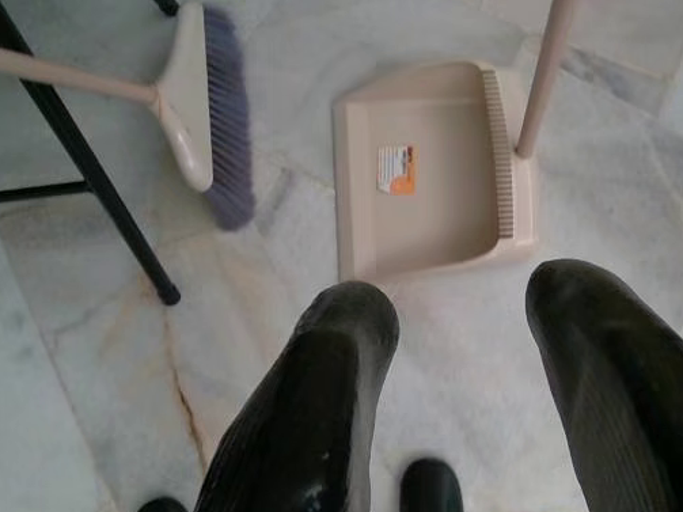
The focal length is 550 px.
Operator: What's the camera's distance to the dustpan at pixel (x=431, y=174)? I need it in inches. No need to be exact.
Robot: roughly 27 in
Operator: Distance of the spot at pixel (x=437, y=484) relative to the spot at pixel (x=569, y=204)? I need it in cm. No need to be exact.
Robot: roughly 38 cm
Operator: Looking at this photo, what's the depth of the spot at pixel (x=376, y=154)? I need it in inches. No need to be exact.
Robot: roughly 28 in
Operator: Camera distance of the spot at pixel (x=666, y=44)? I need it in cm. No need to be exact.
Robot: roughly 72 cm
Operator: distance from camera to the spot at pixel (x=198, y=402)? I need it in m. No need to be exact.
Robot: roughly 0.69 m
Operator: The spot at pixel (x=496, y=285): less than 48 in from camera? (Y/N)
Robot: Y
